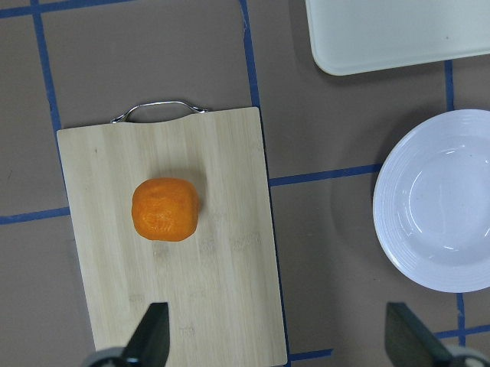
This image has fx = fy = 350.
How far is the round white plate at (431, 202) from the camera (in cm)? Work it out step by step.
Physical span ≈ 20.8 cm
Edges: (431, 118), (431, 287)
Span in the image = 287 - 118 = 169 px
Distance from the camera = focal length × physical span / span in the image = 350 × 20.8 / 169 = 43.1 cm
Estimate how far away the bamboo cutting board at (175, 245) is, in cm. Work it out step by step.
Physical span ≈ 24.2 cm
Edges: (78, 257), (272, 235)
Span in the image = √((272 - 78)² + (257 - 235)²) = 195 px
Distance from the camera = focal length × physical span / span in the image = 350 × 24.2 / 195 = 43.4 cm
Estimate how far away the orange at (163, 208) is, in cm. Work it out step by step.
Physical span ≈ 6.8 cm
Edges: (132, 206), (197, 211)
Span in the image = √((197 - 132)² + (211 - 206)²) = 65 px
Distance from the camera = focal length × physical span / span in the image = 350 × 6.8 / 65 = 36.6 cm
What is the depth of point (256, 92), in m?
0.434
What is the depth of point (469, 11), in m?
0.430
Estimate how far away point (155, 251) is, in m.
0.441
